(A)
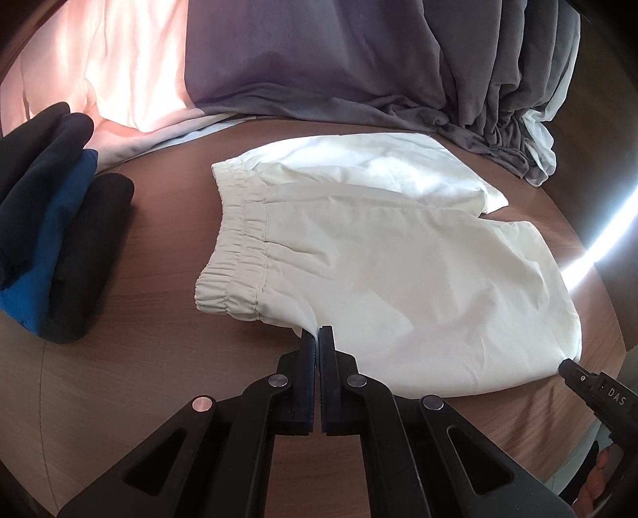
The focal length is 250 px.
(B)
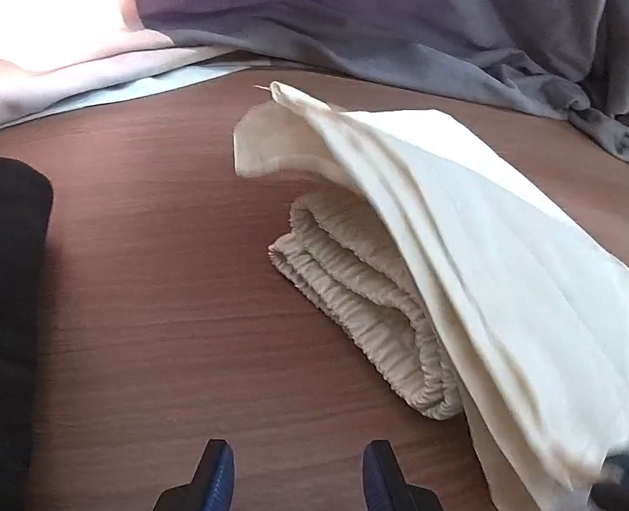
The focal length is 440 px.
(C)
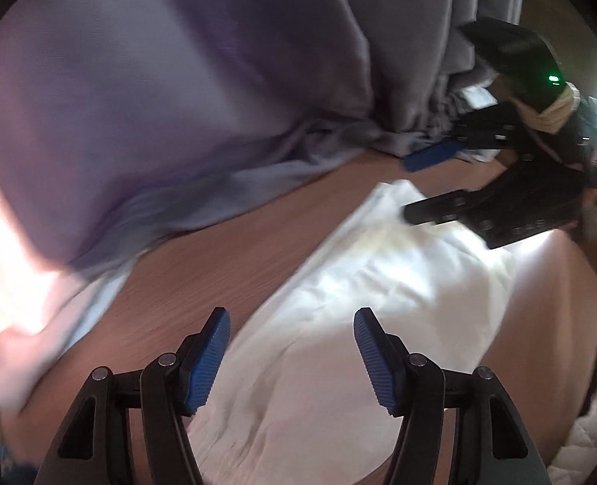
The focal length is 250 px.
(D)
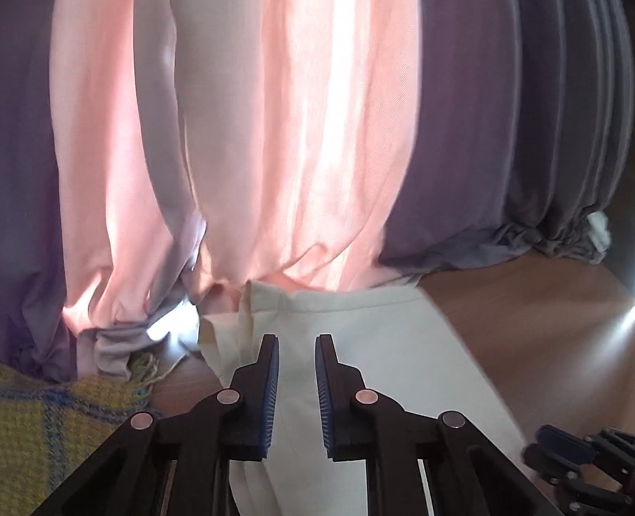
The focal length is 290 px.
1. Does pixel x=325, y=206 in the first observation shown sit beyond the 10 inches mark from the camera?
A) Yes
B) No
B
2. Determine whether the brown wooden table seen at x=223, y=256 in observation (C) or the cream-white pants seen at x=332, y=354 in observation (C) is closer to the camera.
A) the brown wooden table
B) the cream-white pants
B
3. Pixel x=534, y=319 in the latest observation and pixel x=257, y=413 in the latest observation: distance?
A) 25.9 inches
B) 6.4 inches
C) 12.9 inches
A
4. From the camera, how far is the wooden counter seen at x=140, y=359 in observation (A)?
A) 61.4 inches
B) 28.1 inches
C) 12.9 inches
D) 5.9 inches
D
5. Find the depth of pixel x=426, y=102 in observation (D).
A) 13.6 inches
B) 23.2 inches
A
